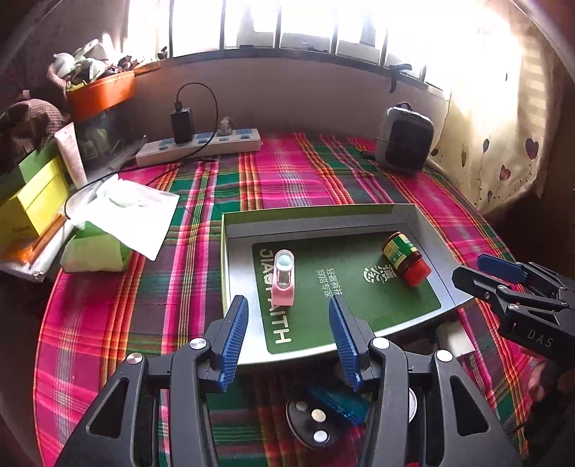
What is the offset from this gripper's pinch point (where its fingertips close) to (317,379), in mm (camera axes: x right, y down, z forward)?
(22, 61, 4)

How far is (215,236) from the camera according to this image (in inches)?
9.36

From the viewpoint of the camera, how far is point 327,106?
1.603 ft

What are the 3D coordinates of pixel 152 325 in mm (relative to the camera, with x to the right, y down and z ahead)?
(-120, 72, 161)

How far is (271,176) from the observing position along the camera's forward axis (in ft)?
1.102

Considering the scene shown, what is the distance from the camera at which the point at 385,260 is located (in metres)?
0.233

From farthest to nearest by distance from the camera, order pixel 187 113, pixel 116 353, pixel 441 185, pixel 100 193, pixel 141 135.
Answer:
pixel 141 135, pixel 441 185, pixel 187 113, pixel 100 193, pixel 116 353

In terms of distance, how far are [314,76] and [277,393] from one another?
610 millimetres

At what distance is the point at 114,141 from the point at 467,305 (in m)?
0.757

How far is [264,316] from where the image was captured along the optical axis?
17.8cm

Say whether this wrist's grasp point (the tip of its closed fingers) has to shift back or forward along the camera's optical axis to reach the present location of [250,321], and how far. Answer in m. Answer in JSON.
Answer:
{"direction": "forward", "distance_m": 0.044}

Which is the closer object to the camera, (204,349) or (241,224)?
(204,349)

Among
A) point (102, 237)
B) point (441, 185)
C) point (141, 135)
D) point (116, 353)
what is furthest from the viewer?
point (141, 135)

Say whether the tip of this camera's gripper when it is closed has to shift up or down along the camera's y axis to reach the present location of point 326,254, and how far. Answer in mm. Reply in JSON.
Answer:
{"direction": "up", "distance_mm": 24}

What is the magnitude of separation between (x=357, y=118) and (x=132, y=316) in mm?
633

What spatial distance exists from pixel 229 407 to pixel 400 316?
0.170m

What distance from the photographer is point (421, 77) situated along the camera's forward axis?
0.417 m

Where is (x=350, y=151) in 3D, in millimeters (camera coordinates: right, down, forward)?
(143, -207, 451)

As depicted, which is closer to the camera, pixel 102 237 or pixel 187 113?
pixel 102 237

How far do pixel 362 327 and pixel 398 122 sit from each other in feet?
1.318

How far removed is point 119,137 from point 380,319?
66.3cm

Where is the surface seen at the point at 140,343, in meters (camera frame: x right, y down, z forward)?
(-0.127, 0.087, 0.147)

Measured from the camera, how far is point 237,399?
5.15 inches

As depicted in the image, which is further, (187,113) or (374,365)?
(187,113)

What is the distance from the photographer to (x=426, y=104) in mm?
466

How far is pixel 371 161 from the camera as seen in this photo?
1.409ft

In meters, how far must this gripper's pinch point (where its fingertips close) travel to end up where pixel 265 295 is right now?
0.066
